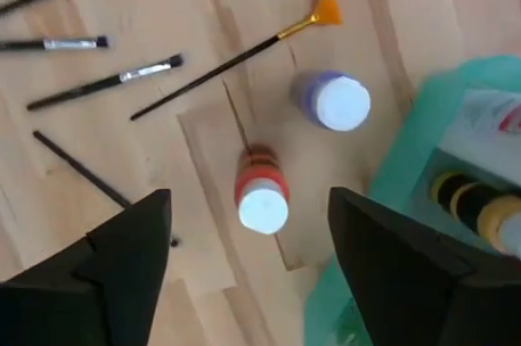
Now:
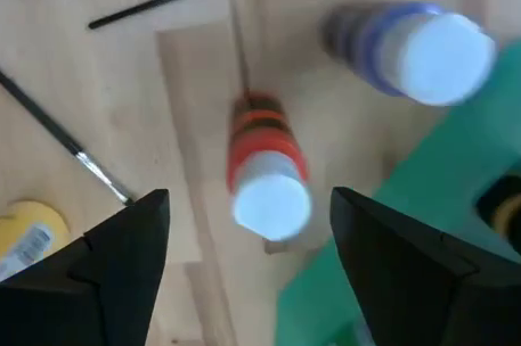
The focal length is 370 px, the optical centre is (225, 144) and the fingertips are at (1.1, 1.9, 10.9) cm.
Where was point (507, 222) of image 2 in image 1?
[456, 206]
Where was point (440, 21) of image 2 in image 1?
[333, 82]
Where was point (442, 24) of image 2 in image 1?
[335, 84]
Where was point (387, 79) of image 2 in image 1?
[320, 120]
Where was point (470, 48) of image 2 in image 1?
[355, 95]
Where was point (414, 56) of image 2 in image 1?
[325, 105]
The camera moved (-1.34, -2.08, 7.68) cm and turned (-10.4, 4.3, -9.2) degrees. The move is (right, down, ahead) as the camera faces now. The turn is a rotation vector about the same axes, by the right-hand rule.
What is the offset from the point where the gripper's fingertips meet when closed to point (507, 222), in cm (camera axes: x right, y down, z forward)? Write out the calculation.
Match in image 1: (456, 206)
Lens distortion: small
Corrected for the turn = (456, 206) rotated by (10.4, -4.3, 9.2) degrees = (408, 169)
Parallax in x = 408 - 507 = -99 px
Pixels from centre = 408 - 225 = 183 px
Depth = (focal length × move right - pixels from centre × move ahead) / parallax = (370 × (-1.34) - 183 × 7.68) / (-99) = (-495.8 - 1405.44) / (-99) = -1901.24 / (-99) = 19.2 cm
Right of the camera ≈ 14.9 cm
Down from the camera ≈ 4.2 cm
From the fingertips = (right, down, depth) - fingertips = (14.9, 4.2, 19.2) - (1.1, 1.9, 10.9) = (13.8, 2.3, 8.3) cm
Between the fingers? no
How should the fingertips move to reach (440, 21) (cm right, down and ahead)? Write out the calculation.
Match in image 1: (333, 82)
Lens distortion: small
Corrected for the turn = (333, 82) rotated by (10.4, -4.3, 9.2) degrees = (322, 29)
Parallax in x = 322 - 440 = -118 px
Pixels from centre = 322 - 225 = 97 px
Depth = (focal length × move right - pixels from centre × move ahead) / parallax = (370 × (-1.34) - 97 × 7.68) / (-118) = (-495.8 - 744.96) / (-118) = -1240.76 / (-118) = 10.5 cm
Right of the camera = (x - centre x) × depth / focal length = (440 - 225) × 10.5 / 370 = 6.1 cm
Down from the camera = (y - centre y) × depth / focal length = (21 - 144) × 10.5 / 370 = -3.5 cm
From the fingertips = (right, down, depth) - fingertips = (6.1, -3.5, 10.5) - (1.1, 1.9, 10.9) = (5.0, -5.4, -0.4) cm
Between the fingers? no
